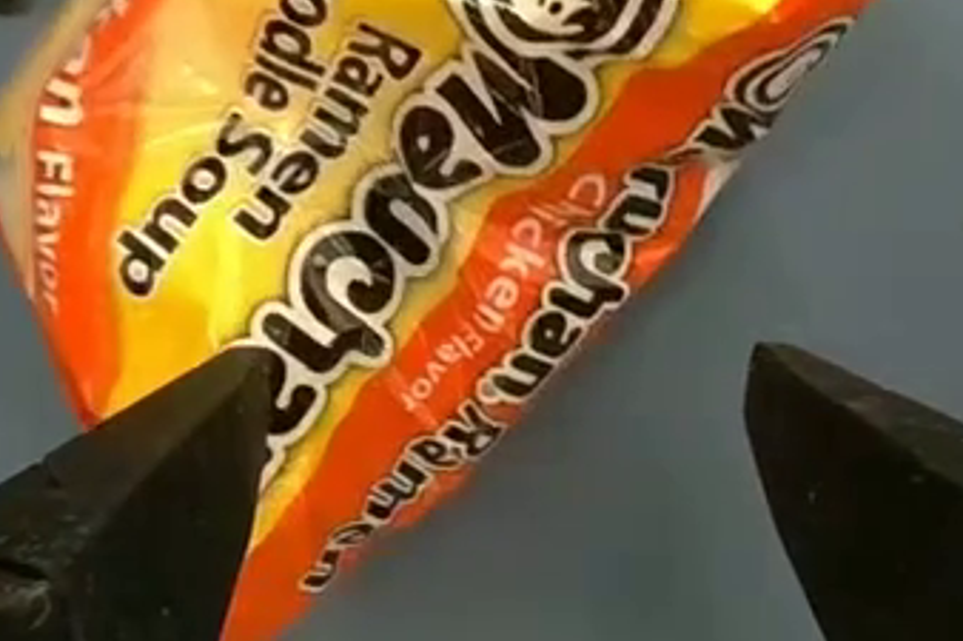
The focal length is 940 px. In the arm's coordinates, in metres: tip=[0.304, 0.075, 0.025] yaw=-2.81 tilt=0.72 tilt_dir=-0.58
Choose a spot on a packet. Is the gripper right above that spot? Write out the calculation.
Packet: pixel (451, 18)
Going straight down, the gripper lands at: (559, 398)
Gap right in the image ≈ -0.003 m
Gap up in the image ≈ 0.042 m
Image right, in the arm's axes = (cos(yaw), sin(yaw)) = (cos(-2.81), sin(-2.81)) = (-0.946, -0.326)
Image up, in the arm's axes = (-sin(yaw), cos(yaw)) = (0.326, -0.946)
Move = gap right · image right + gap up · image up = -0.003 · (-0.946, -0.326) + 0.042 · (0.326, -0.946) = (0.017, -0.039) m
Target = tip + move = (0.304, 0.075) + (0.017, -0.039) = (0.321, 0.036) m
Distance to move = √(0.017² + (-0.039)²) = 0.043 m
Lined up (within 0.02 m)? 0.043 ≥ 0.02, so no
